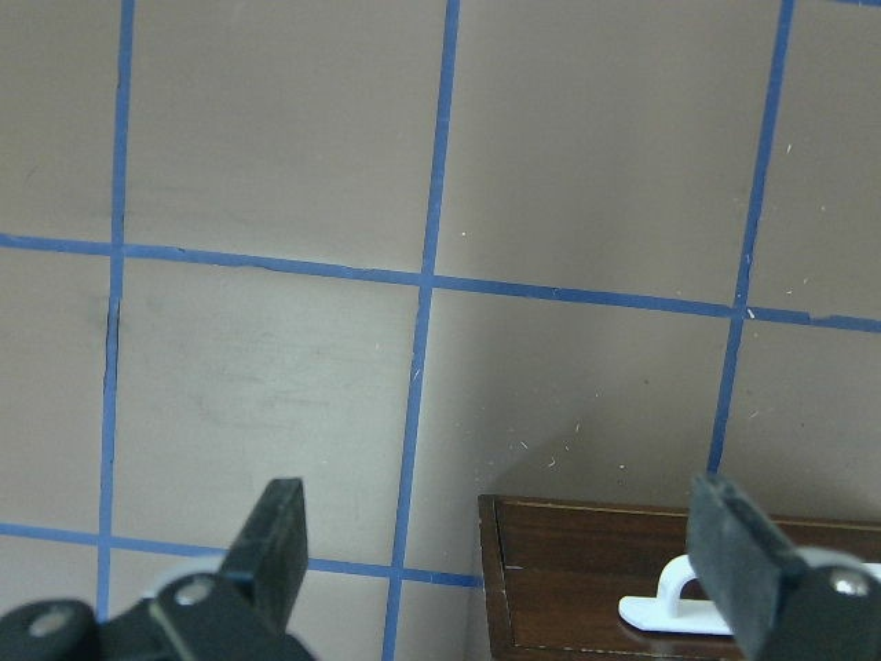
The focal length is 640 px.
[request] left or right of the jaws: the blue tape grid at (120, 251)
[reply] left
[request] Project the fingertip-to-blue tape grid at (120, 251) vector onto the approach axis: how long is it?
[reply] 34.1 centimeters
[request] In the wrist-mounted camera's picture, how far above or below the tool's aim does the blue tape grid at (120, 251) appear?
[reply] 2.8 centimeters up
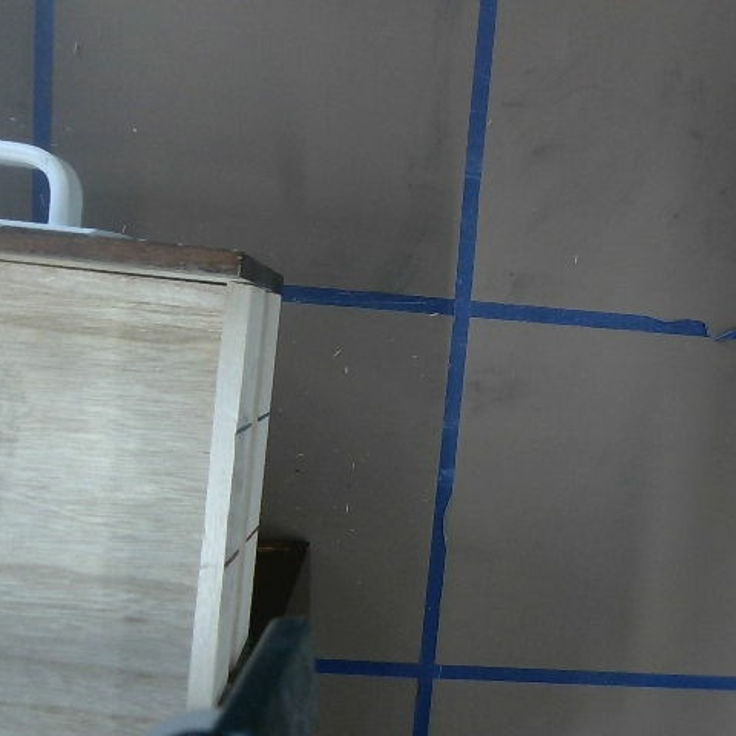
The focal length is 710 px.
[request] left or right of the jaws: the blue tape grid at (36, 206)
[reply] left
[request] Project the fingertip-to-blue tape grid at (36, 206) vector onto the approach axis: how long is it?
[reply] 25.5 centimeters
[request] In the wrist-mounted camera's picture, how far above or below the tool's aim does the blue tape grid at (36, 206) appear?
[reply] 12.5 centimeters up
